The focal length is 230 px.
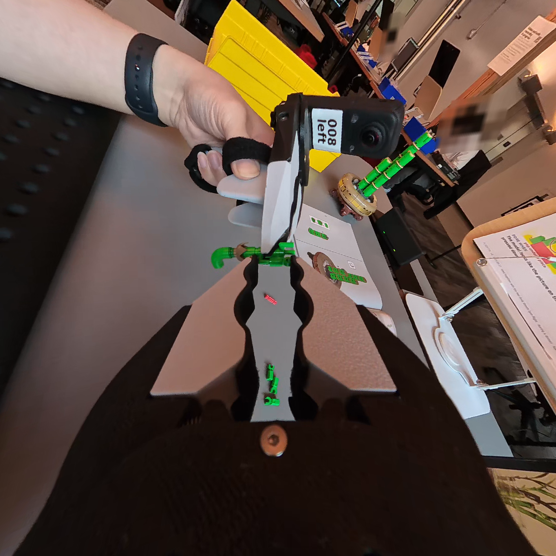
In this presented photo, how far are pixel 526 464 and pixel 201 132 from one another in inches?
18.94

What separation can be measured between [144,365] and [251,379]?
0.520ft

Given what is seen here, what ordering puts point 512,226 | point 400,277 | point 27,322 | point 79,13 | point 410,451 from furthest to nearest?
point 400,277
point 512,226
point 79,13
point 27,322
point 410,451

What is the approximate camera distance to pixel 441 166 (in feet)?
7.10

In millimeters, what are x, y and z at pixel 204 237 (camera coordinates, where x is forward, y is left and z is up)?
(263, 83, 46)

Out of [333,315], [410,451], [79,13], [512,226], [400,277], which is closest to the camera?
[410,451]

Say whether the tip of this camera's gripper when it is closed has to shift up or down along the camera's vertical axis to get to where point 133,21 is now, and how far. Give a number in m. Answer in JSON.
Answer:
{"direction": "up", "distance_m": 0.419}

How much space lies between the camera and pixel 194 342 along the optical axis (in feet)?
0.26

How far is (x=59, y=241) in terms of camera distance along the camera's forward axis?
172 millimetres

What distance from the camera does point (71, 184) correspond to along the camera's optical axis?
0.627 ft

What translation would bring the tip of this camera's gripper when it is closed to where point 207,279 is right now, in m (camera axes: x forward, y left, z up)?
(0.086, 0.071, -0.015)

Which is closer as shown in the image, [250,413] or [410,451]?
[410,451]

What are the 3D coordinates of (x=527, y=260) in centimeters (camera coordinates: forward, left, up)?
(34.7, -37.1, 2.6)

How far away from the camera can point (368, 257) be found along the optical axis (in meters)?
0.47

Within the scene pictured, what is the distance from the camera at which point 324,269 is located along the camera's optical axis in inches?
14.10

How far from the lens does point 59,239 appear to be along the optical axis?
0.17 metres

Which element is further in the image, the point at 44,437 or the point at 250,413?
the point at 250,413

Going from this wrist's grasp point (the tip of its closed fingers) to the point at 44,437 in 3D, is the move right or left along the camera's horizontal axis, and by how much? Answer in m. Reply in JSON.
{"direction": "left", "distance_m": 0.131}

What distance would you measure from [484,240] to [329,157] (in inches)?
12.71

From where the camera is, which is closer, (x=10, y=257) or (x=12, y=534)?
(x=12, y=534)

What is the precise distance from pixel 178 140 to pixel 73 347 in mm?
284

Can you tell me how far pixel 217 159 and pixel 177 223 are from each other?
0.274 ft

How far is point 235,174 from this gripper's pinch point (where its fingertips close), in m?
0.08

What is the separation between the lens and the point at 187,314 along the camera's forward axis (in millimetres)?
90

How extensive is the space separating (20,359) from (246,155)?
0.20 metres

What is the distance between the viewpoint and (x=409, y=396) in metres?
0.06

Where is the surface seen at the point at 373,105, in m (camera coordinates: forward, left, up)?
(0.196, -0.080, 0.145)
